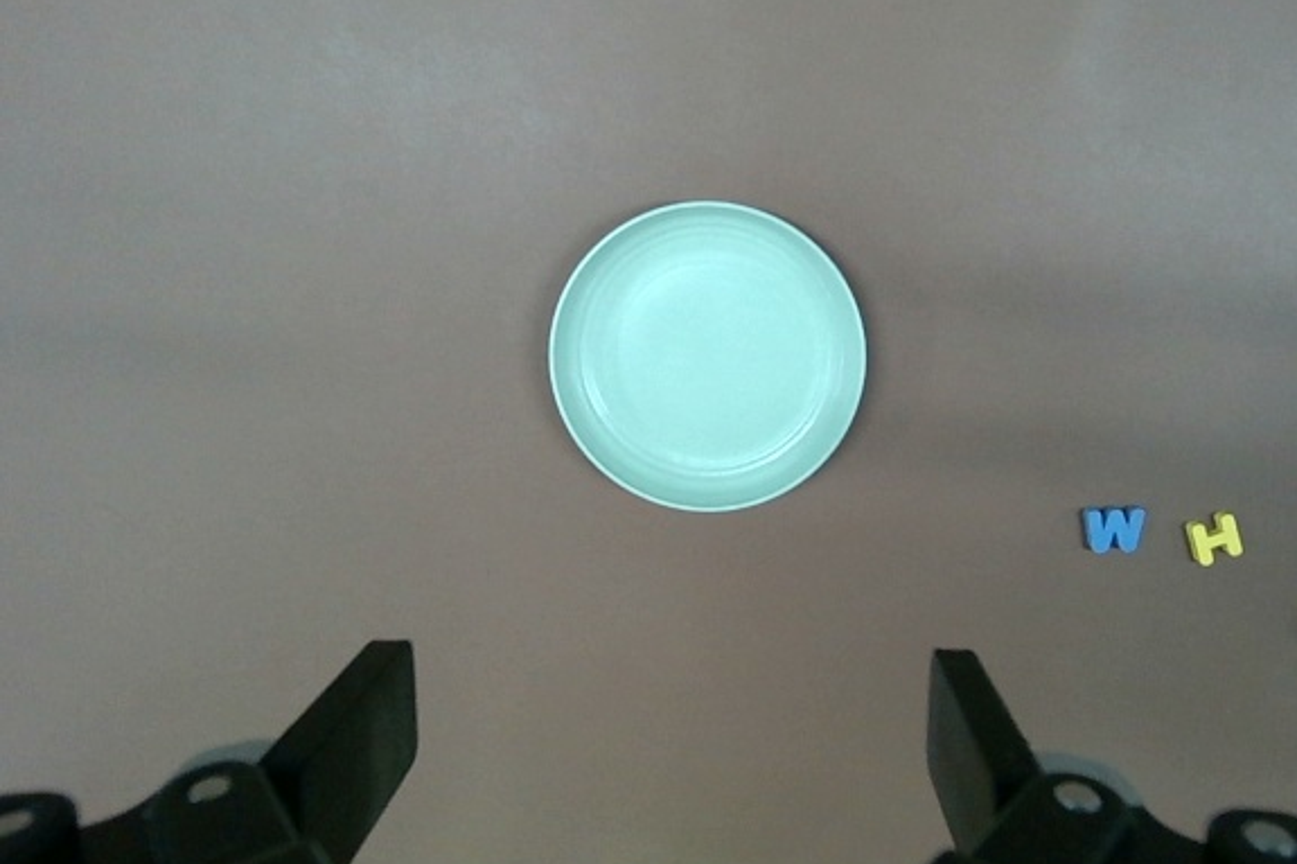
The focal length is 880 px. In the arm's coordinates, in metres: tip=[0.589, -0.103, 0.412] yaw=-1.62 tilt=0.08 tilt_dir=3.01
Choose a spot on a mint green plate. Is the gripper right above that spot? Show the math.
Mint green plate: pixel (709, 346)
Where the gripper would land: (717, 350)
Error right in the image ≈ -0.004 m
Error up in the image ≈ 0.003 m
Image right, in the arm's axes = (cos(yaw), sin(yaw)) = (cos(-1.62), sin(-1.62)) = (-0.049, -0.999)
Image up, in the arm's axes = (-sin(yaw), cos(yaw)) = (0.999, -0.049)
Move = error right × image right + error up × image up = -0.004 × (-0.049, -0.999) + 0.003 × (0.999, -0.049) = (0.003, 0.004) m
Goal = tip + move = (0.589, -0.103) + (0.003, 0.004) = (0.592, -0.099) m
Distance to move = √(0.003² + 0.004²) = 0.005 m
Lined up (within 0.02 m)? 0.005 < 0.02, so yes
